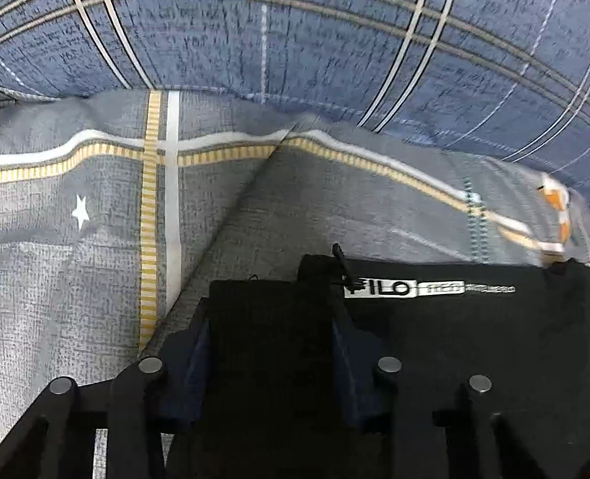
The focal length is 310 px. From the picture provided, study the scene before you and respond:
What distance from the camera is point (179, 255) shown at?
114mm

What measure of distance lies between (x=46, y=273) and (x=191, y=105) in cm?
10.0

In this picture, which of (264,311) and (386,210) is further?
(386,210)

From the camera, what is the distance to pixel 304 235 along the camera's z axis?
0.443 ft

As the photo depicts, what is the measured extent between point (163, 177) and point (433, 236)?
0.444 feet

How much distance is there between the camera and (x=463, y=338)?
0.438 ft

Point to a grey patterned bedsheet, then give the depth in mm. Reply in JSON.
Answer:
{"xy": [30, 247], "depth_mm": 90}

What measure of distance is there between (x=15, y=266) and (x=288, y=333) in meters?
0.109

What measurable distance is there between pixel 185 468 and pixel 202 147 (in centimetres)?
12.4

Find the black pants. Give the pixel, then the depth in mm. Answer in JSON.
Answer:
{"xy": [487, 338], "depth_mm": 138}

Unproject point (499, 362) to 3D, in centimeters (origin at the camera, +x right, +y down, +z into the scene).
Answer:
(11.2, 6.7, 13.4)

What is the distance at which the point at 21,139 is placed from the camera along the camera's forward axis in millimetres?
104

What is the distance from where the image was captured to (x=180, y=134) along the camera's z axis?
0.419 feet

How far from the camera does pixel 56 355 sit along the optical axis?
0.082 m

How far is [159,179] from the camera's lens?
0.385ft

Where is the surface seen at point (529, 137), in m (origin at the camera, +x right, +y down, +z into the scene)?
(0.195, -0.079, 0.194)

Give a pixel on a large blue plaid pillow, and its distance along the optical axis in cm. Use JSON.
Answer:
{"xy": [284, 19], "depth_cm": 11.9}

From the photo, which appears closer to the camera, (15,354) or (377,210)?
(15,354)

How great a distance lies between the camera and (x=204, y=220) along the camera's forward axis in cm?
12.3

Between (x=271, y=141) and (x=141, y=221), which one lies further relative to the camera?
(x=271, y=141)
